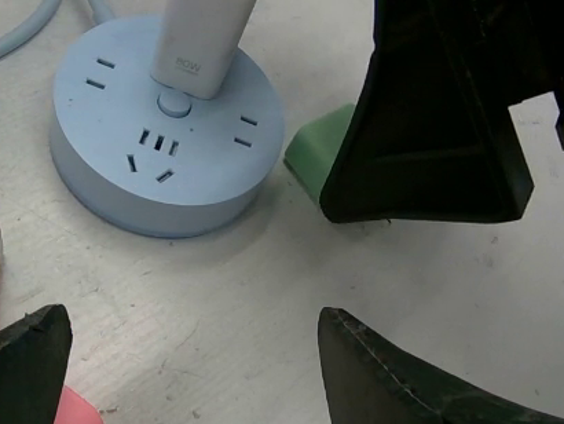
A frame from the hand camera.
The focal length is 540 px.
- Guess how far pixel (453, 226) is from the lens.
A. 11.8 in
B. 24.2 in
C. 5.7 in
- A
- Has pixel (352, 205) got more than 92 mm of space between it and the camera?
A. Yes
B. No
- A
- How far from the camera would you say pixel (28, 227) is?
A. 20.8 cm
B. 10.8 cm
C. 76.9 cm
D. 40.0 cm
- A
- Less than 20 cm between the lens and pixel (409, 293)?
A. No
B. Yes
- A
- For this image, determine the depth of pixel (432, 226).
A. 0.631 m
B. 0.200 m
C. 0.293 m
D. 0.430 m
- C
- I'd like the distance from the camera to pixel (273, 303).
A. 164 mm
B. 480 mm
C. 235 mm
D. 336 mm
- C
